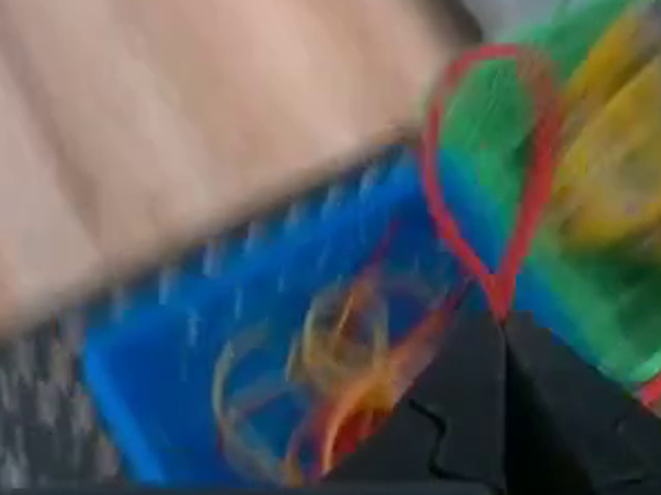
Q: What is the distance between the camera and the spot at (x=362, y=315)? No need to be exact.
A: 24 centimeters.
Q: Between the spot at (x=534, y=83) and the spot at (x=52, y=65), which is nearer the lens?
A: The spot at (x=534, y=83).
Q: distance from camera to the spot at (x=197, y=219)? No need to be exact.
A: 42 centimeters.
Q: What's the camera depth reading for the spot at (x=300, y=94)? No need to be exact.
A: 45 centimeters.
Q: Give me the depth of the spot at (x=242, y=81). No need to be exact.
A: 45 centimeters.
